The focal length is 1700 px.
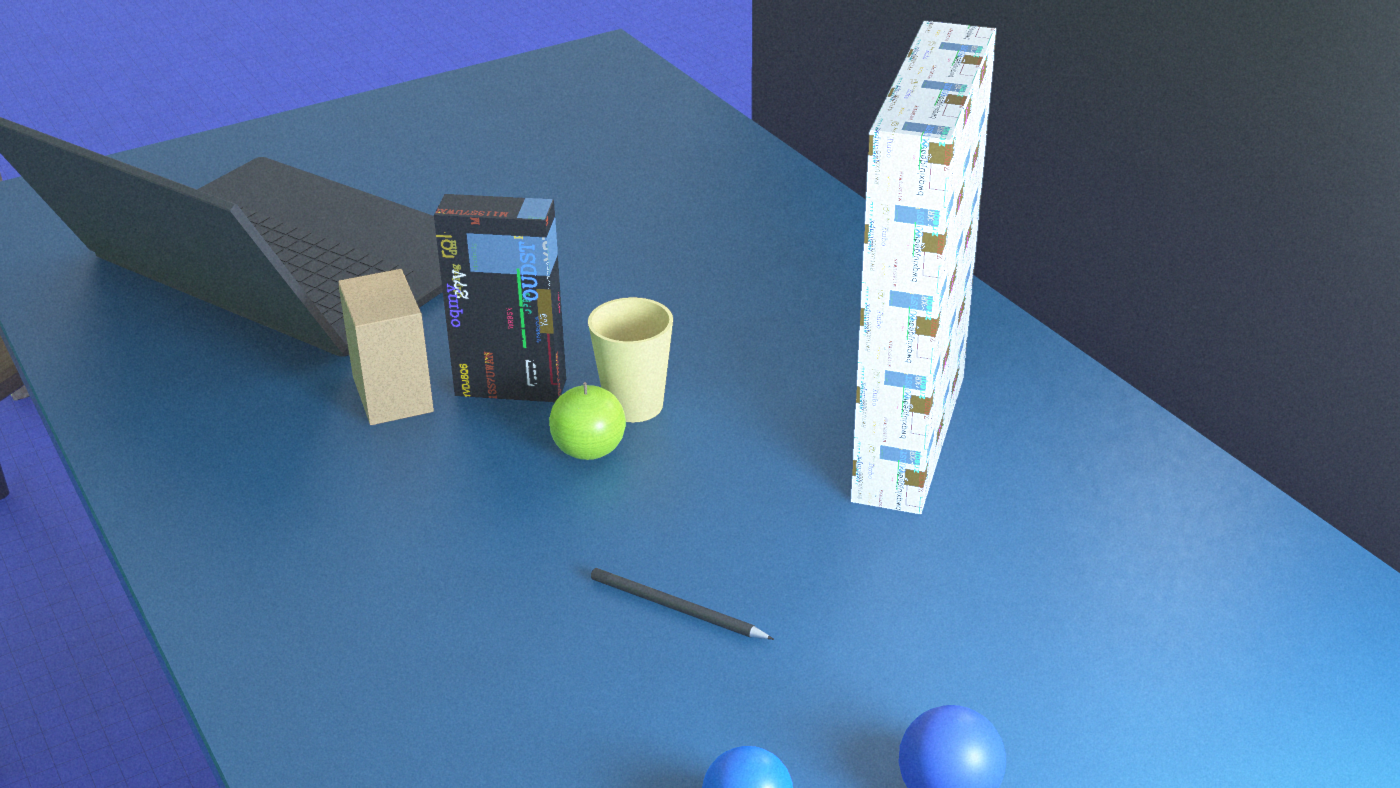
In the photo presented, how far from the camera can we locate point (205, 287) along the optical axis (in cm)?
155.2

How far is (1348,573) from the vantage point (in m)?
1.26

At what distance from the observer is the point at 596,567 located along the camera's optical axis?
1273mm

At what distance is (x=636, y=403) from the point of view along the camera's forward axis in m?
1.41

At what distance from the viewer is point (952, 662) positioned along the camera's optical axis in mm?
1187

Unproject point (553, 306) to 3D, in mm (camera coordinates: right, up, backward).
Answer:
(-121, 72, -1399)

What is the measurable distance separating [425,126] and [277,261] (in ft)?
1.72

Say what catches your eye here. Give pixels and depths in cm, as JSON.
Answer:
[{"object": "box", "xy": [919, 261], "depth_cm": 119.3}]

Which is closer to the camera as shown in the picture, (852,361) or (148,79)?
(852,361)

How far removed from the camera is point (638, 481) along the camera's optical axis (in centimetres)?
135.8

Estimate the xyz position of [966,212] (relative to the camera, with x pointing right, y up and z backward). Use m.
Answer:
(0.202, 0.138, -1.289)

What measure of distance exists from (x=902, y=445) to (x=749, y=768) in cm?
33.9

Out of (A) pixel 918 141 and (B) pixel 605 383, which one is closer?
(A) pixel 918 141

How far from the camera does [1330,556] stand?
4.179 ft

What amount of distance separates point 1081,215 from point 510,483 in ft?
2.38

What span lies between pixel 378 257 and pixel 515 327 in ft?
0.91

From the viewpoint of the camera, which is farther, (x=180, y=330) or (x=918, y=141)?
(x=180, y=330)

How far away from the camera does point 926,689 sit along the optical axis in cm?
116.6
